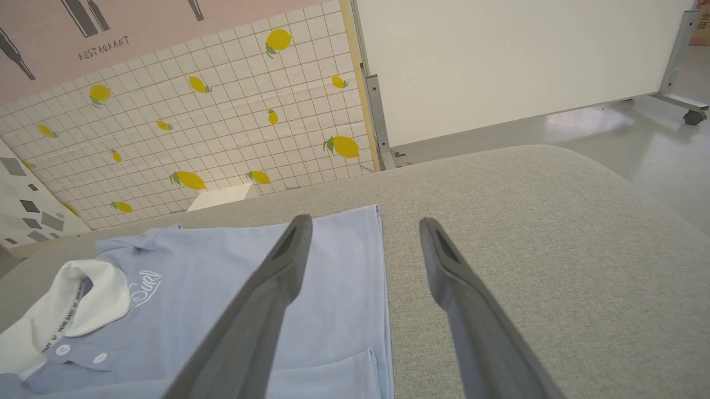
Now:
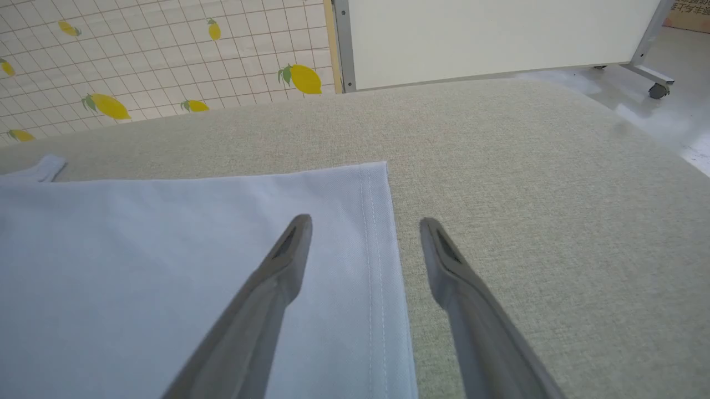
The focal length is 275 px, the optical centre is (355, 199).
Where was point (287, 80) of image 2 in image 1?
[331, 148]
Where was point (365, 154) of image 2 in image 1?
[397, 230]
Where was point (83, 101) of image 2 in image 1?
[170, 177]
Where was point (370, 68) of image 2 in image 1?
[401, 128]
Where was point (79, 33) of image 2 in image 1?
[170, 128]
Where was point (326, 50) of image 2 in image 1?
[362, 122]
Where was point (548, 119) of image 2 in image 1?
[542, 189]
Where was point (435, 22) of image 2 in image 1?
[455, 85]
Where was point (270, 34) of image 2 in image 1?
[316, 115]
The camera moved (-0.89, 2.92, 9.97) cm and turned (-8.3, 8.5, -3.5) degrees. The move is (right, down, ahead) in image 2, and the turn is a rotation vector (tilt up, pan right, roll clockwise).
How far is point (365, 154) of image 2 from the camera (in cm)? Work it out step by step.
In image 1: (397, 230)
Lens distortion: small
Corrected for the turn = (397, 230) rotated by (8.3, -8.5, 3.5) degrees = (355, 191)
Parallax in y = 191 - 154 = 37 px
Pixels from centre = 191 - 199 = -8 px
Depth = (focal length * move down - pixels from centre * move ahead) / parallax = (275 * 2.92 - (-8) * 9.97) / 37 = (803 - (-79.76)) / 37 = 882.76 / 37 = 23.9 cm
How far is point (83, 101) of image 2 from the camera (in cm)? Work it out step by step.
In image 1: (170, 177)
Lens distortion: too large to triangulate
Depth by eye ~ 78.3 cm
